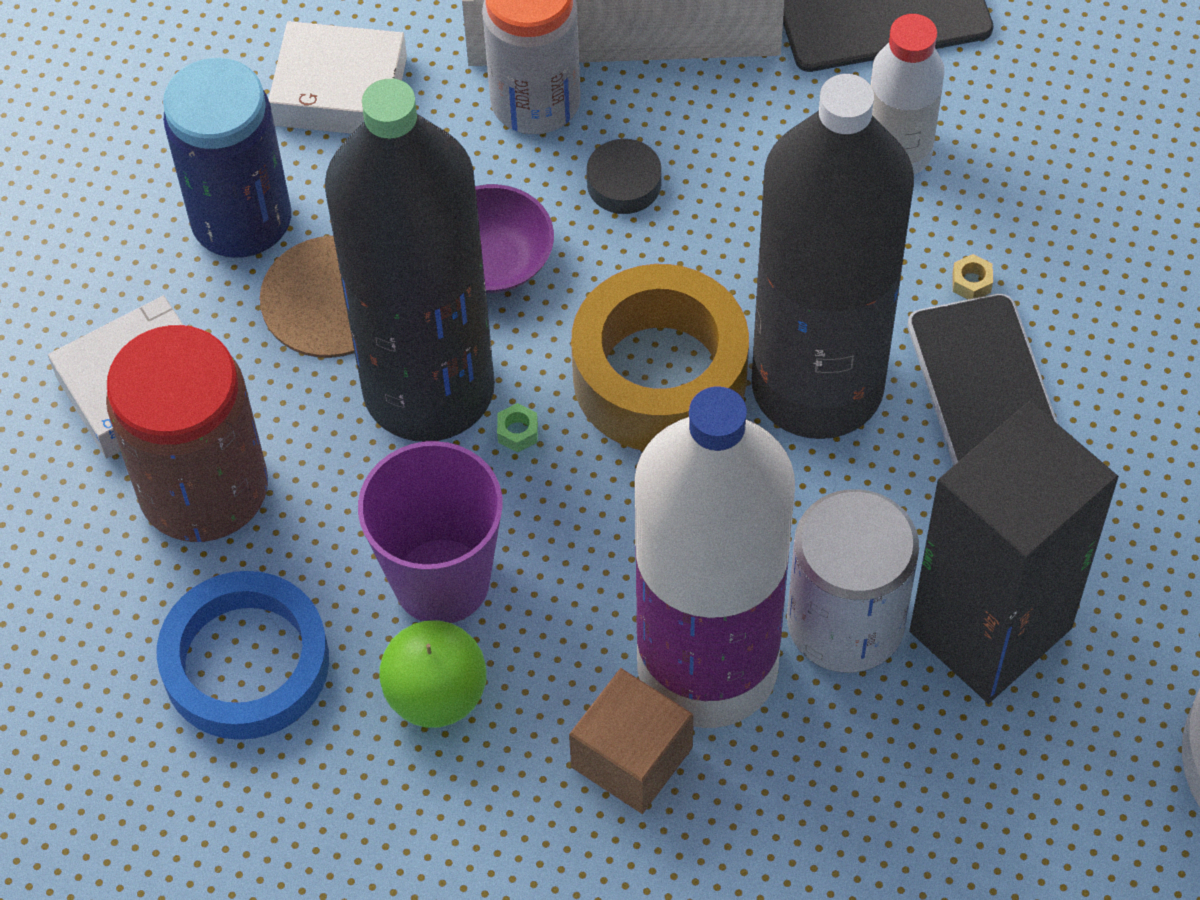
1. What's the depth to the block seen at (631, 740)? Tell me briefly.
Around 1.61 m.
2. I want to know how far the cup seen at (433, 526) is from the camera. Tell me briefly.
Depth: 1.73 m.
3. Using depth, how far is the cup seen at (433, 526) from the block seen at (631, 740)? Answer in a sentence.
I get 0.21 m.
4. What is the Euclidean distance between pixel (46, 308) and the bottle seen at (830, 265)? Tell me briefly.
Just about 0.56 m.
